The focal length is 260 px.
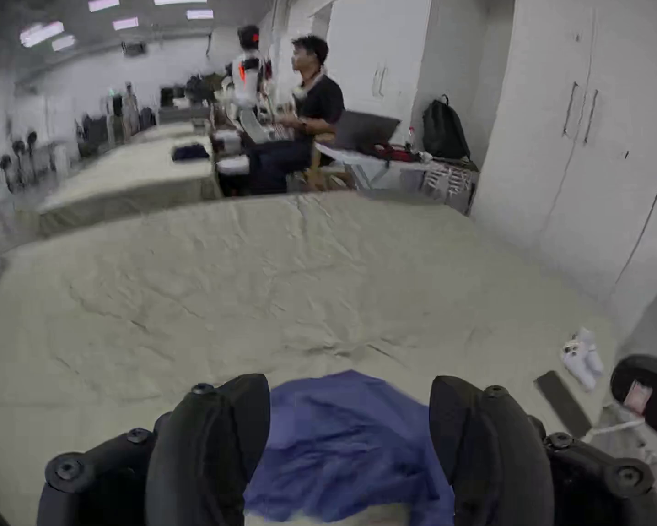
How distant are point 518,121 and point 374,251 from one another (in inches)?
42.93

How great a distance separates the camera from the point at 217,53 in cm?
553.8

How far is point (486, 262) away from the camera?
2.386 ft

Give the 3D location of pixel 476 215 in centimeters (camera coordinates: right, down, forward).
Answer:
(85.5, -27.6, 133.2)

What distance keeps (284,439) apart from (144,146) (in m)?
3.050

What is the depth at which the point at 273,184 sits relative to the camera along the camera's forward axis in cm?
156.6

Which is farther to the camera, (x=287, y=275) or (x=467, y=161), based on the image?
(x=467, y=161)

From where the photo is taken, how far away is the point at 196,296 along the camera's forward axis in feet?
1.649

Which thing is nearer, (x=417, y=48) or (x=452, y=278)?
(x=452, y=278)

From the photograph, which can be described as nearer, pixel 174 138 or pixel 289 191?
pixel 289 191

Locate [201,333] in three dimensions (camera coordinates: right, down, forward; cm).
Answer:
(-23.1, 12.7, 43.0)

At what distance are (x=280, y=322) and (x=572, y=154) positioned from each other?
52.63 inches

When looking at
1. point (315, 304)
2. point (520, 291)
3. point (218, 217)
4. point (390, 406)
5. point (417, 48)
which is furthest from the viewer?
point (417, 48)

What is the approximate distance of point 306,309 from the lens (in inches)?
19.98

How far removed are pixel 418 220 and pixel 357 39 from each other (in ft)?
7.493

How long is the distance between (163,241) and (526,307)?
1.023 meters

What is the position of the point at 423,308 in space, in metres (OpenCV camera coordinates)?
(0.206, 0.099, 0.534)

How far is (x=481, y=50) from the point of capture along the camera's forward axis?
56.40 inches

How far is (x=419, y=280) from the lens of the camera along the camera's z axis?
618mm

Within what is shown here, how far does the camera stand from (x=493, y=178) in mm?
1175

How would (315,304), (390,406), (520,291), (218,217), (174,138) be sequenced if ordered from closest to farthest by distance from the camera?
1. (390,406)
2. (315,304)
3. (520,291)
4. (218,217)
5. (174,138)

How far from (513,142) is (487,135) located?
878 mm

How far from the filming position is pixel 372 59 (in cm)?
183.1
